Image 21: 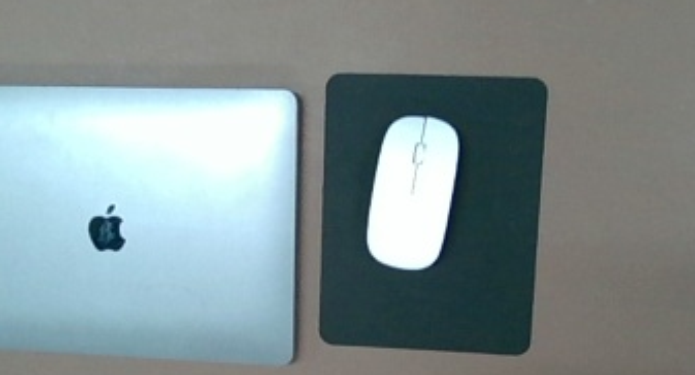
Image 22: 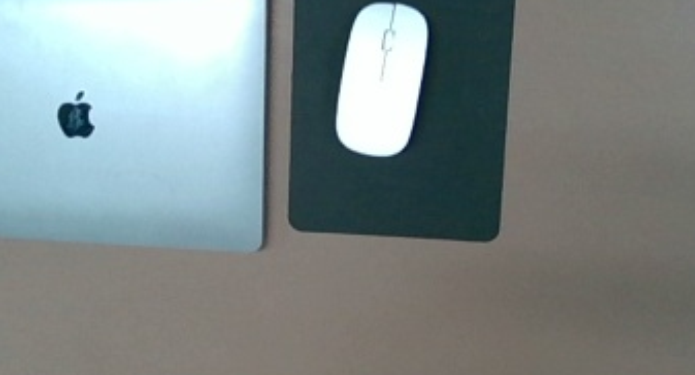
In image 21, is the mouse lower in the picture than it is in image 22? yes
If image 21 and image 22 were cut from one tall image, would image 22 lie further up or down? down
